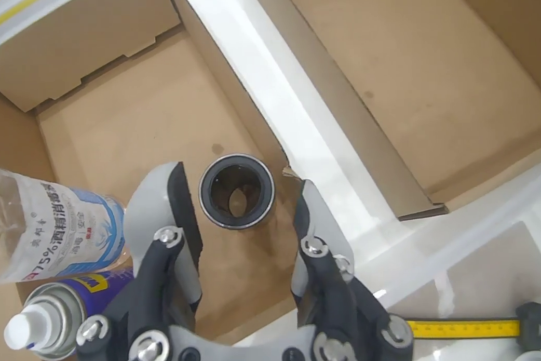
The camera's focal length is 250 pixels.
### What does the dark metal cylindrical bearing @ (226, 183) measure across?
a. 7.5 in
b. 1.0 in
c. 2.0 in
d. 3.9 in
c

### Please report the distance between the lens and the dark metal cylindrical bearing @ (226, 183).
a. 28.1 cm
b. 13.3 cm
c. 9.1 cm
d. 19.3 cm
d

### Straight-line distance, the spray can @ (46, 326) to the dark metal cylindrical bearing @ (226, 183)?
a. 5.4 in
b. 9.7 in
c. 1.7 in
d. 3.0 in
a

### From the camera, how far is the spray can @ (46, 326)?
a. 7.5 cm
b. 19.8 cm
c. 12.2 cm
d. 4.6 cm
c

